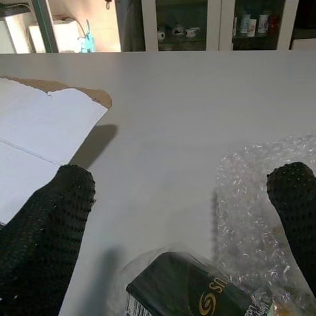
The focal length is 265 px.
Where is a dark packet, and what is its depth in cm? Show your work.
Location: (184, 297)
Opposite edges: (128, 283), (233, 283)
Apparent span = 233 - 128 = 105 px
Physical span ≈ 3.9 cm
Distance = focal length × physical span / apparent span = 265 × 3.9 / 105 = 9.8 cm
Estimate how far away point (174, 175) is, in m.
0.202
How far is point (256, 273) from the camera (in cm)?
10.8
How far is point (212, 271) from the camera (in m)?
0.103
